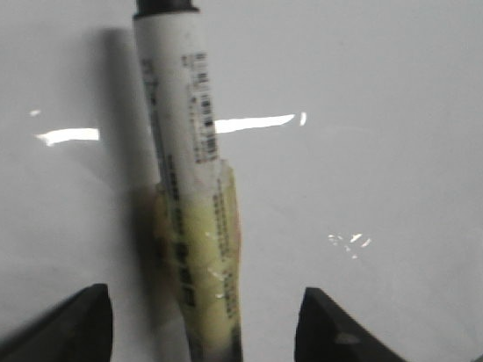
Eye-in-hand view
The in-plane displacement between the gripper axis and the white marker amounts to 0.3 centimetres left and 2.6 centimetres up.
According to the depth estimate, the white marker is 11.0 centimetres from the camera.
